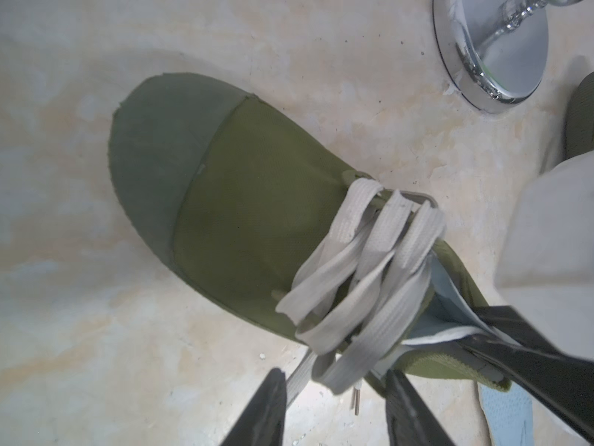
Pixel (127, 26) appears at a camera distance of 14.7cm.
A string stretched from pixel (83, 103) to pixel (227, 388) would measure 16.3cm.
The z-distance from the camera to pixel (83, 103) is 13.9cm.
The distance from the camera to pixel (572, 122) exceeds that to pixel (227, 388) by 12.2cm.
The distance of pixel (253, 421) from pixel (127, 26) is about 18.4cm.
